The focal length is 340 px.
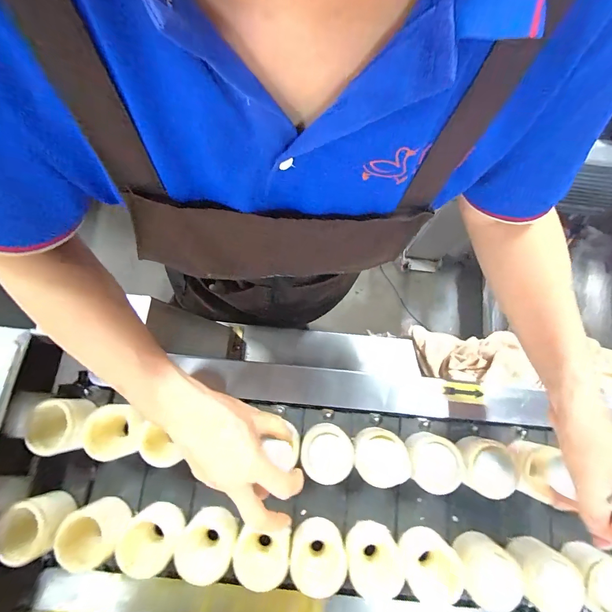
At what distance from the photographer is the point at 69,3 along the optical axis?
0.480ft

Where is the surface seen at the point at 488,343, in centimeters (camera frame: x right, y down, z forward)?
(38.4, 8.0, 72.2)

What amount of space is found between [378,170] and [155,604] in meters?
0.533

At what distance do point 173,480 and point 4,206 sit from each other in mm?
354

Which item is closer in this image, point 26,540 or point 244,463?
point 244,463

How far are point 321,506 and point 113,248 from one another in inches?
21.35

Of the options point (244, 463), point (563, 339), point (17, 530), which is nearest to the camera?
point (244, 463)

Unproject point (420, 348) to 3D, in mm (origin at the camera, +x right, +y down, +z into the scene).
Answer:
(244, 91, 731)

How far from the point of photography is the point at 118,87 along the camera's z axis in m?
0.177

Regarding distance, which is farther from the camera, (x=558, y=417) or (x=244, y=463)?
(x=558, y=417)

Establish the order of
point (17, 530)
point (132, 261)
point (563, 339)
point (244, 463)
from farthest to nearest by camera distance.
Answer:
1. point (132, 261)
2. point (17, 530)
3. point (563, 339)
4. point (244, 463)

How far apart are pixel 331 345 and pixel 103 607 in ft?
1.703

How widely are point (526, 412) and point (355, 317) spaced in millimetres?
967

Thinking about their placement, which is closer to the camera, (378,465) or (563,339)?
(563,339)

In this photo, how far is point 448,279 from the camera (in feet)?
4.938

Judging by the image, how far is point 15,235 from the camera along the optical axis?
25.7cm

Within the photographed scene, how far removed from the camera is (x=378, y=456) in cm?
39.2

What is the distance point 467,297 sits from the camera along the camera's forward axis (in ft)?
4.810

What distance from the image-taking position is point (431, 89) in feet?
0.499

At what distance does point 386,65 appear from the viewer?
0.514 feet

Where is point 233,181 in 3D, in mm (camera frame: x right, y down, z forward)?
(-46, -80, 221)

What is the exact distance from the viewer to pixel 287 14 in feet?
0.483

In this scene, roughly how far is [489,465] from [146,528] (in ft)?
1.305
